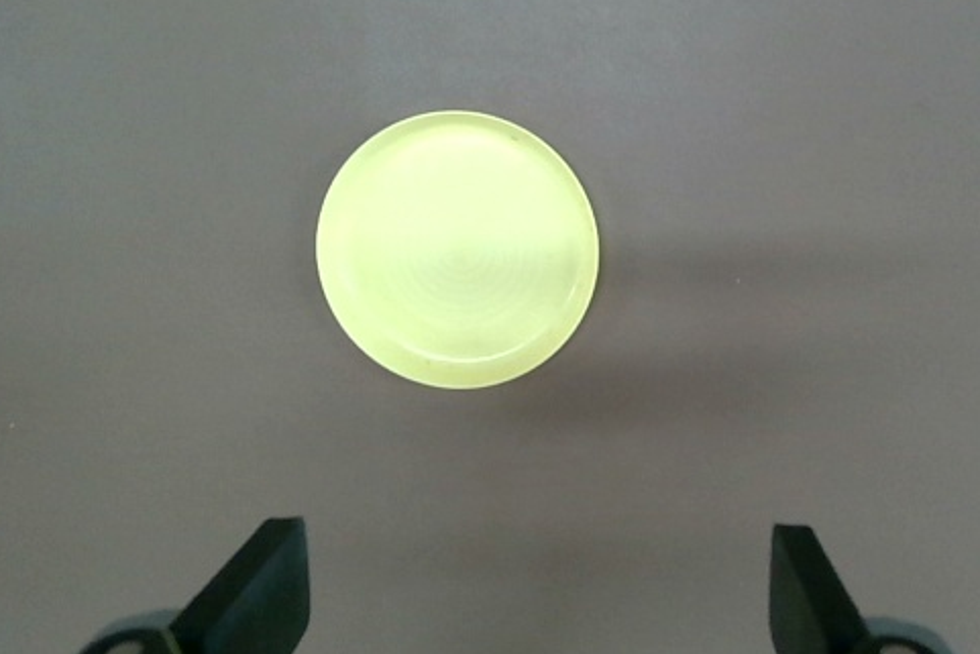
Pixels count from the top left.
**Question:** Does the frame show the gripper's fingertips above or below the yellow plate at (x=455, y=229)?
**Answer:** Below.

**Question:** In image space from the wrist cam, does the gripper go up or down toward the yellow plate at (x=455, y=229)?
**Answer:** Up.

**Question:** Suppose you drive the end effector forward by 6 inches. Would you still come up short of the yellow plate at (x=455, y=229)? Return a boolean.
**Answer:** True

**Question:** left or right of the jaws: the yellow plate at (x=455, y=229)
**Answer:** Left.

